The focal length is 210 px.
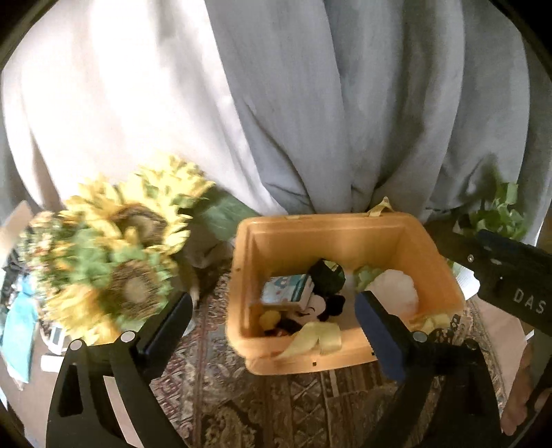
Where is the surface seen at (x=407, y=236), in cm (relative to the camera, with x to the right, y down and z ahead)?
(22.6, 0.4, 30.6)

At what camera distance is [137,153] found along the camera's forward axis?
0.257 m

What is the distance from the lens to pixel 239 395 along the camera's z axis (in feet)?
0.793

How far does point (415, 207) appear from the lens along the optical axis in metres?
0.312

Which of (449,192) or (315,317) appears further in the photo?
(449,192)

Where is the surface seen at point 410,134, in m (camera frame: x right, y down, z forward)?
(0.194, -0.141, 0.231)

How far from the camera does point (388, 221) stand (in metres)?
0.309

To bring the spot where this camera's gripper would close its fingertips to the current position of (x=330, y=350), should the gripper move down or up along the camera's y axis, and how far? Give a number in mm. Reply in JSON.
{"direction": "down", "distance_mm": 72}

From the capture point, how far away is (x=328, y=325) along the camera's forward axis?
0.564ft

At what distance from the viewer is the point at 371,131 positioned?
0.808 feet

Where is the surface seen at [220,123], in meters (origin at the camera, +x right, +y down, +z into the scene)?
(-0.076, -0.158, 0.269)

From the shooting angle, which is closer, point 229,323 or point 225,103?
point 229,323

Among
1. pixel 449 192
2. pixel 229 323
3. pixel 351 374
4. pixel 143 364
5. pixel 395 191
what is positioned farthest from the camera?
pixel 449 192

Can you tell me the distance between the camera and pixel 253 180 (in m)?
0.367

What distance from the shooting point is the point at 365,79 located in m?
0.189

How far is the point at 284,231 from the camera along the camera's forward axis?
0.312 m

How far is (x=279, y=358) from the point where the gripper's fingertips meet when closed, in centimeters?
8.9

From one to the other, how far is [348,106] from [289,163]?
0.459 feet

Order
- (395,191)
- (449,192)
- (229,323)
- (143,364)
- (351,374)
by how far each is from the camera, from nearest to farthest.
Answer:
(143,364), (229,323), (351,374), (395,191), (449,192)

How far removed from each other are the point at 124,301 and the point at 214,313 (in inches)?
9.09

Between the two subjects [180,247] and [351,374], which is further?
[351,374]

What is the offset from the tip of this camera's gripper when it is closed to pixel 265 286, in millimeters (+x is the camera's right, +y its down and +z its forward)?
(-13, 46, 193)

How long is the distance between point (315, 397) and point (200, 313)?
9.48 inches

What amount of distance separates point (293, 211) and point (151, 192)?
292 millimetres

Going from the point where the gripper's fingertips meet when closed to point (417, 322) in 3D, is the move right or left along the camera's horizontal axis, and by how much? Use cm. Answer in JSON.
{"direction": "right", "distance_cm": 15.4}

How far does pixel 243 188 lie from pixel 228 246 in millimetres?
152

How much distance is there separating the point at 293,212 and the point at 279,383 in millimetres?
318
